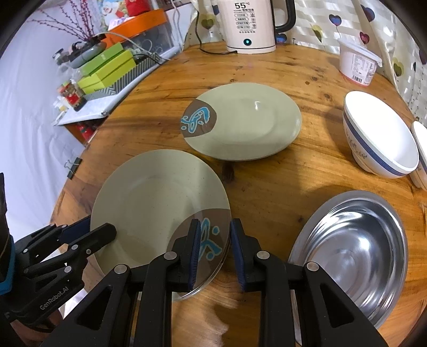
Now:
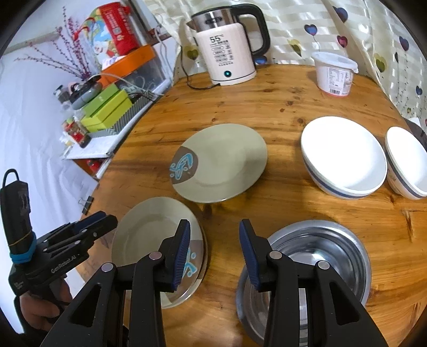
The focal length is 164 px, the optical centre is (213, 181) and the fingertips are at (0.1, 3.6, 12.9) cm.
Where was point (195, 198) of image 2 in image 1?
[212, 154]
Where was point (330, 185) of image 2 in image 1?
[377, 153]
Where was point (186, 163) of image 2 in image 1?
[201, 117]
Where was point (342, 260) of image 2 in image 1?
[380, 240]
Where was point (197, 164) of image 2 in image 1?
[216, 119]
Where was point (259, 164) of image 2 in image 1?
[291, 128]
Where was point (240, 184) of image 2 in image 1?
[268, 146]
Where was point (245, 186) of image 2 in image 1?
[274, 148]
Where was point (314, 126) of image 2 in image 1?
[355, 96]
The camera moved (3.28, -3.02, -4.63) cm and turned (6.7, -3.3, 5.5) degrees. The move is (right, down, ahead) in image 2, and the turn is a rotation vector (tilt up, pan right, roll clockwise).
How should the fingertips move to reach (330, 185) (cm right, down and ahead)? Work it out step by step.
Match in image 1: (377, 153)
Lens distortion: too large to triangulate
Estimated depth ≈ 12.3 cm
Right of the camera ≈ 10.8 cm
Down from the camera ≈ 0.4 cm
Offset = (right, down, depth) − fingertips = (10.8, 0.4, 12.3) − (0.1, 3.6, 12.9) = (10.7, -3.2, -0.6) cm
Would closing now pinch that exact spot? no
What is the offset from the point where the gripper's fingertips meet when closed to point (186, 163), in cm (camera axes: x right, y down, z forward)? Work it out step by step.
Match in image 1: (201, 117)
Lens distortion: too large to triangulate
Estimated depth ≈ 26.0 cm
Right of the camera = (x − centre x) × depth ÷ focal length = (186 − 213) × 26.0 ÷ 164 = -4.3 cm
Down from the camera = (y − centre y) × depth ÷ focal length = (163 − 181) × 26.0 ÷ 164 = -2.9 cm
Offset = (right, down, depth) − fingertips = (-4.3, -2.9, 26.0) − (0.1, 3.6, 12.9) = (-4.4, -6.5, 13.1) cm
Would closing now pinch that exact spot? no
